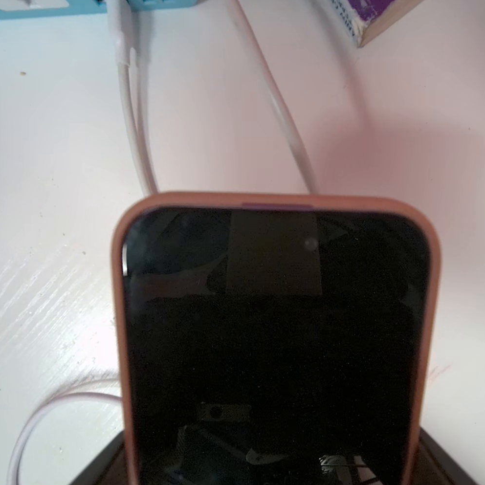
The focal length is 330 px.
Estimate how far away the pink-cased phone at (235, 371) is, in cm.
8.2
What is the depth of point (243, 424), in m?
0.086
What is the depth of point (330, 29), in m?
0.163
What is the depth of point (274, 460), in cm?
8.8
